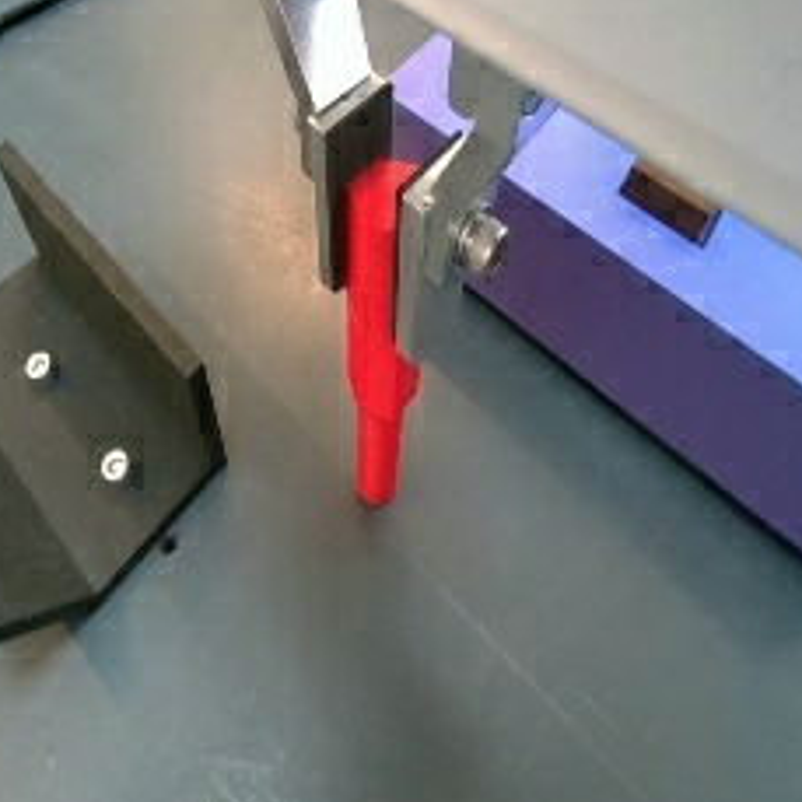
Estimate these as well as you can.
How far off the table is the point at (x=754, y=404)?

It's 1.5 inches up.

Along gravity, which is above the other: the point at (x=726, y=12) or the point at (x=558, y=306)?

It's the point at (x=726, y=12).

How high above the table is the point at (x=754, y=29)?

It's 6.3 inches up.

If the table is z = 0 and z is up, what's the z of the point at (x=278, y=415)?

It's 0.0 inches up.

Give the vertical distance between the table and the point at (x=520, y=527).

It's 0.0 inches up.

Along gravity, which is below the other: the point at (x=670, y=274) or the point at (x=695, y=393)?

The point at (x=695, y=393) is lower.

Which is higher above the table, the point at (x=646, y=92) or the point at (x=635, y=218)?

The point at (x=646, y=92) is higher.

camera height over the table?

It's 7.3 inches up.

